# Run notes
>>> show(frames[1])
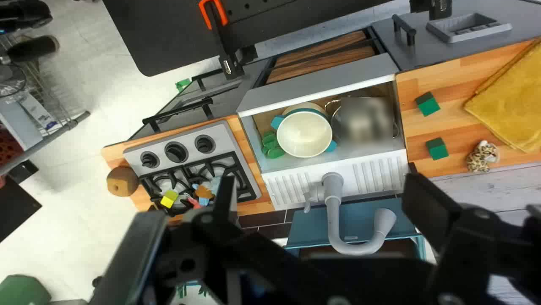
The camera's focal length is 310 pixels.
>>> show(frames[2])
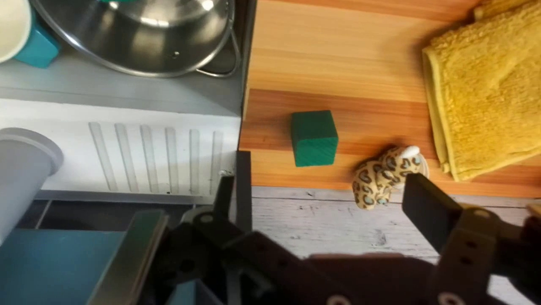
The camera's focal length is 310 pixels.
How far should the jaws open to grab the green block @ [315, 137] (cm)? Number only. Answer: 3.2
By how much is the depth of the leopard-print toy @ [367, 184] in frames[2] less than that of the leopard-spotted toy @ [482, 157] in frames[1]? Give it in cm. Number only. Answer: 34.9
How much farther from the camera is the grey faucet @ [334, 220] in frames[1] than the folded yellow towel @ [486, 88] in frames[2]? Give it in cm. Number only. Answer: 41.3
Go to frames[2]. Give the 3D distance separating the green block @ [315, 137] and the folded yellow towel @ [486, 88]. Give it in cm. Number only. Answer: 11.8
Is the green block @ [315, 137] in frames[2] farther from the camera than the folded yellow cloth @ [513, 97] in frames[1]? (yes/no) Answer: no
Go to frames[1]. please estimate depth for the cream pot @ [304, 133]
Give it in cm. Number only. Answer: 74.6
